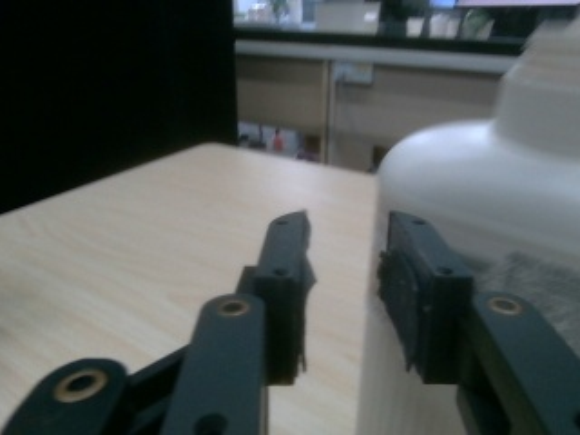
Input: Tell me how far into the scene the spot at [298, 147] sits, measured from the camera. (in mm)
Output: The spot at [298, 147] sits about 2653 millimeters away.
Input: What distance is the bottle near [562, 209] from the camera at, in mm?
Output: Its depth is about 91 millimeters.
Input: How far away does the spot at [115, 24] sit from the point where this was shot, in mm?
Output: Depth: 1218 millimeters.
Input: the spot at [247, 113] vs the spot at [473, 40], which is further away
Output: I think the spot at [247, 113].
Input: Length of the straight line joining the bottle near [562, 209] and the spot at [533, 162], in mm?
Output: About 15 millimeters, straight-line.
Input: Estimate the distance from the camera to the spot at [156, 136]. (in mm)
Output: 1468 millimeters from the camera.
